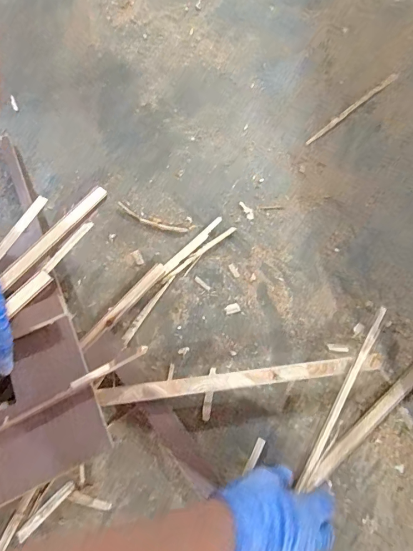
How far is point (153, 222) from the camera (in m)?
0.539
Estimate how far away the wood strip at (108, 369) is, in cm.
39.0
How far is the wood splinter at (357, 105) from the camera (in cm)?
62.5
